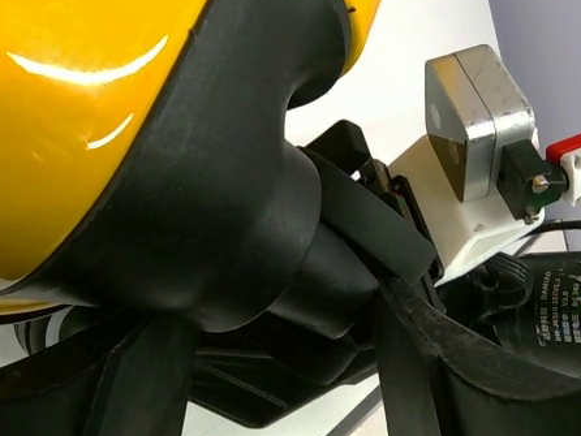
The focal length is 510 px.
Not the pixel distance, the real one: how far is the black wheel housing at (224, 158) from the yellow shell at (43, 43)?
A. 5 centimeters B. 9 centimeters C. 14 centimeters D. 3 centimeters
D
which is deeper the yellow shell at (43, 43) or the black wheel housing at (224, 158)
A. the black wheel housing B. the yellow shell
A
distance camera the spot at (554, 29)
A. 196 centimeters B. 113 centimeters C. 340 centimeters D. 65 centimeters
D
What distance separates the spot at (149, 73) from the camera?
A. 1 centimeter B. 4 centimeters C. 8 centimeters D. 2 centimeters
C
Tell me the distance between the camera and the spot at (442, 293).
A. 23 centimeters B. 7 centimeters C. 13 centimeters D. 4 centimeters
A
